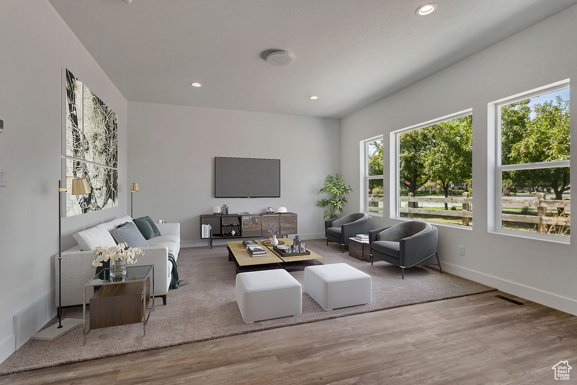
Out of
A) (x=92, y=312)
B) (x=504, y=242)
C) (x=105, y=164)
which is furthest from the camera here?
(x=105, y=164)

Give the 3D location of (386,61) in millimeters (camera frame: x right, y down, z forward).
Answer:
(1311, -1750, 3803)

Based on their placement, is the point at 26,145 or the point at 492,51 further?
the point at 492,51

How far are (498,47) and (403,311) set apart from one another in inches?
127

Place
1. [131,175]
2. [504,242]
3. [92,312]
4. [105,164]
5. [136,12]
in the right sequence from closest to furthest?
[92,312] < [136,12] < [504,242] < [105,164] < [131,175]

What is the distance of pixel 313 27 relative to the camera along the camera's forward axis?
304 cm

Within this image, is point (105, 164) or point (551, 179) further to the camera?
point (105, 164)

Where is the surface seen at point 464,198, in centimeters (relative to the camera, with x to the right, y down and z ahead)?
(249, 9, 405)

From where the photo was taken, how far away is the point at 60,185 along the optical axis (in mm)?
2619

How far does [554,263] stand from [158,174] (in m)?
6.09

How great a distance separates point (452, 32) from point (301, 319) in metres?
3.37

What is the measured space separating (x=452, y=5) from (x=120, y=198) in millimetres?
5424

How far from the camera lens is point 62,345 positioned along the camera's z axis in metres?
2.15

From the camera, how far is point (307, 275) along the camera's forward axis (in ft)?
10.3

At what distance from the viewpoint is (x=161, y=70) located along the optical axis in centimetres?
409

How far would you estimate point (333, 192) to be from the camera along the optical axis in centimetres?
644

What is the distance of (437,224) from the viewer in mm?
4375

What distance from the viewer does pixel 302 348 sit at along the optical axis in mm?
2121

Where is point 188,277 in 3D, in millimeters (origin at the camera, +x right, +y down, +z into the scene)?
(-1352, 1143, 3857)

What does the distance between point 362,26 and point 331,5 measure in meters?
0.50

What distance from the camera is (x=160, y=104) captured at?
5.72m

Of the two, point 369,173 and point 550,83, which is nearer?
point 550,83

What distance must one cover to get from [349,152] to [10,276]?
233 inches
